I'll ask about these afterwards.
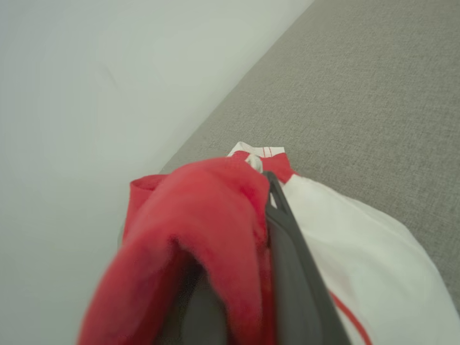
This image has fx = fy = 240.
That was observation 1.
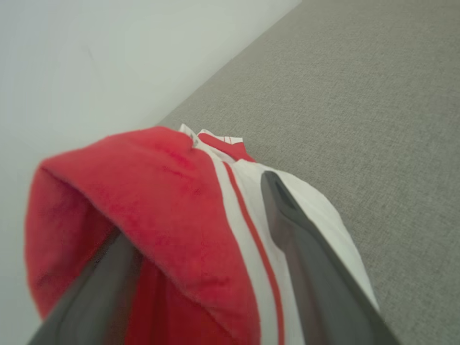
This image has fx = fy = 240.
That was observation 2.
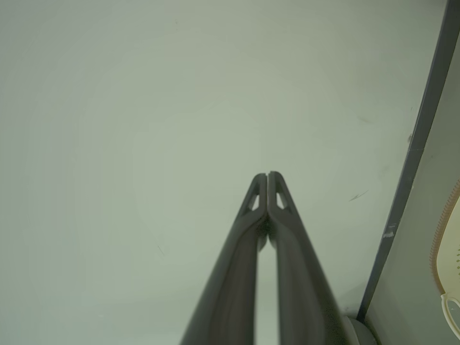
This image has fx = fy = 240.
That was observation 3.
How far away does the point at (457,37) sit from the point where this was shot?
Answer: ~39.7 centimetres
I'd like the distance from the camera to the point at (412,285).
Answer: ~62.1 centimetres
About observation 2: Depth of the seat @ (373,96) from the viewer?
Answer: ~25.9 centimetres
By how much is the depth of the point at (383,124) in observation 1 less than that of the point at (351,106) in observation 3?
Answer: 31.3 centimetres
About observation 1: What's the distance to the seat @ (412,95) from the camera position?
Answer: ~20.1 centimetres
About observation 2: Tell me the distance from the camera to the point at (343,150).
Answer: ~23.0 centimetres
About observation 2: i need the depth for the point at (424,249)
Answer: ~16.8 centimetres
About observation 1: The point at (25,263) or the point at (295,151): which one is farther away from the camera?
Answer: The point at (25,263)
